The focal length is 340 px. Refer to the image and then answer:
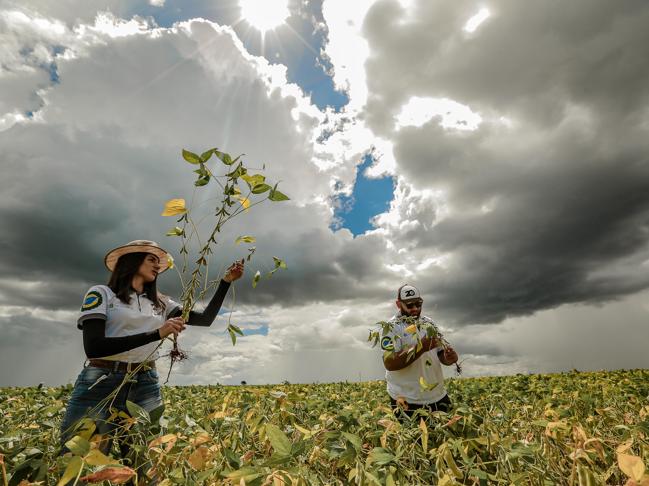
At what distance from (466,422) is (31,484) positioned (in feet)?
7.16

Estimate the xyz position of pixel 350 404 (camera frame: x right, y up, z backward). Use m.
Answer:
(0.30, -1.90, -3.93)

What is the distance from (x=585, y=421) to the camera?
2340mm

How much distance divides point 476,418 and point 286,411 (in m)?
1.59

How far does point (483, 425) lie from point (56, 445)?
8.85 ft

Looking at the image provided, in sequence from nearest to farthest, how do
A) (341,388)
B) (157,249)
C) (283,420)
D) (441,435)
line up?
(441,435) < (283,420) < (157,249) < (341,388)

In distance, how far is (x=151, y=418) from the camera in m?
1.60

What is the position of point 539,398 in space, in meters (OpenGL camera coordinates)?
(2.87, -2.09, -4.41)

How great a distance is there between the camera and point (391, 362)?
357 cm

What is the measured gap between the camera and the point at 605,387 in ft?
12.8

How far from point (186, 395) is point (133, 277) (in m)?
6.00

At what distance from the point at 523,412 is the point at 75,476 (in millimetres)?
3091

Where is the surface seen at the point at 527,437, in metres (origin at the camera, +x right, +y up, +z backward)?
(1.31, -1.25, -2.12)

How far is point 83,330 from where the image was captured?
2416 millimetres

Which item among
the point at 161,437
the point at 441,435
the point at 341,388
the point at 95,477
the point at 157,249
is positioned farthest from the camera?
the point at 341,388

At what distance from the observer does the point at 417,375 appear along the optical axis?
3784mm

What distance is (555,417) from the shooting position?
2.40m

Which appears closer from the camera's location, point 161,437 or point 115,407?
point 161,437

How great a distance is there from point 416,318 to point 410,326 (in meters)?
1.09

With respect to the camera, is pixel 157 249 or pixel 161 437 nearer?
pixel 161 437

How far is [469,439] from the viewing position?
1601mm

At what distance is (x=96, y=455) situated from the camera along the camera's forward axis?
1.04m

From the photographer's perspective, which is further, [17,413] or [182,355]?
[17,413]
